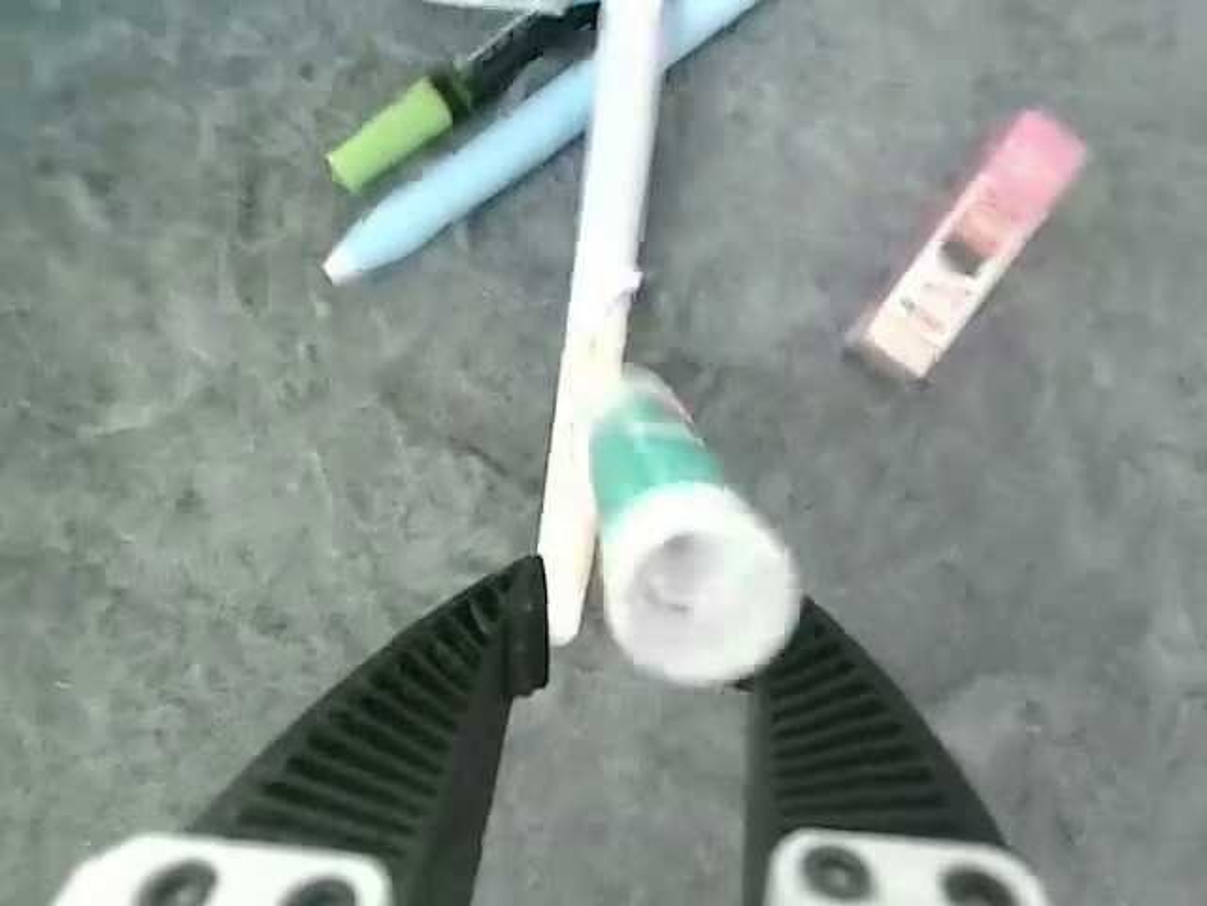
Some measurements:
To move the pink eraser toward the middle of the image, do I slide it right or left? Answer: Left.
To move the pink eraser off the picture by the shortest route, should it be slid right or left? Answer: Right.
